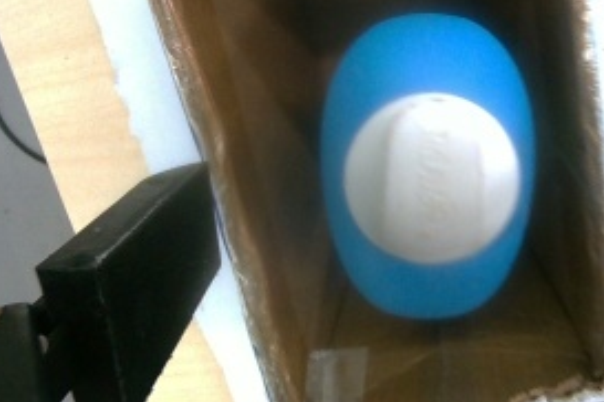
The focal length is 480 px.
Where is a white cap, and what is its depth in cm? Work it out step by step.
Location: (430, 166)
Endpoints: (346, 178), (521, 178)
Size in pixels = 521 - 346 = 175 px
Actual size ≈ 3.3 cm
Depth = focal length * actual size / size in pixels = 480 * 3.3 / 175 = 9.1 cm
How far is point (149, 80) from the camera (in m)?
0.287
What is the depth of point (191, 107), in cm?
11.9
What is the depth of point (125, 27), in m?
0.281
